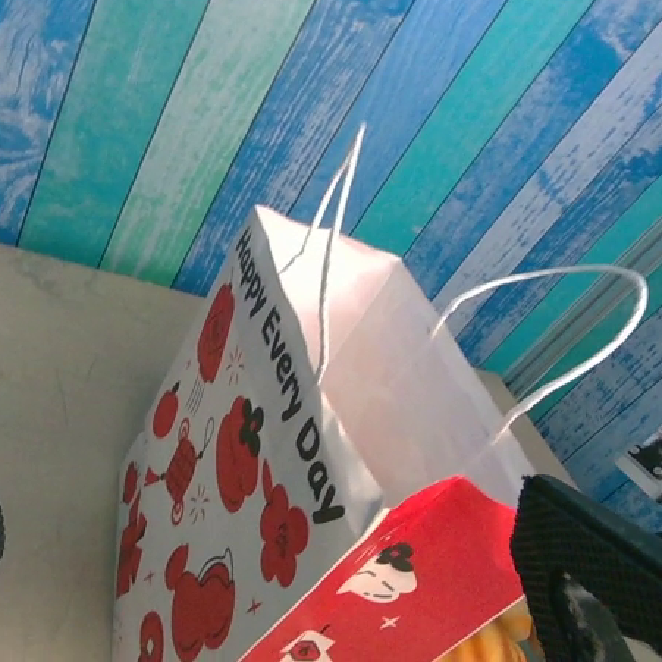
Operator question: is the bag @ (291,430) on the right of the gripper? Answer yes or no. Yes
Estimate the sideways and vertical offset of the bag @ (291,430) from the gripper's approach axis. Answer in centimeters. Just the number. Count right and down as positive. 1.4, 8.1
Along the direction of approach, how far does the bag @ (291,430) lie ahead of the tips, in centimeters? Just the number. 12.1
